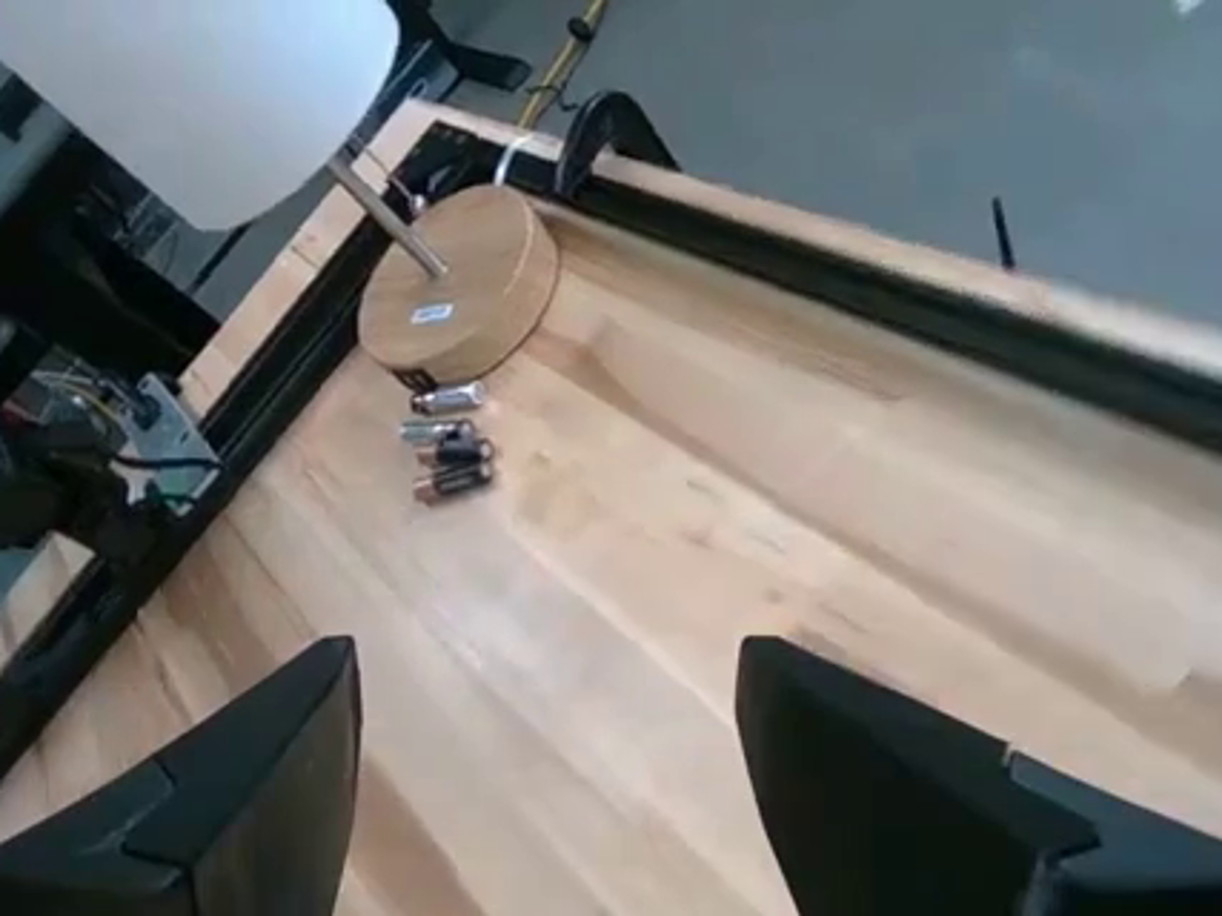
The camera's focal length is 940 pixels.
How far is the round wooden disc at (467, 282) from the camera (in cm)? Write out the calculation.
Real size ≈ 13.0 cm
Endpoints: (390, 368), (533, 212)
Size in the image = sqrt((533 - 390)^2 + (368 - 212)^2) = 212 px
Distance from the camera = focal length * real size / size in the image = 940 * 13.0 / 212 = 57.6 cm
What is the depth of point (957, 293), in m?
0.398
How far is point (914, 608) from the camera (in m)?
0.363
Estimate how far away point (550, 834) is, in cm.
41.1
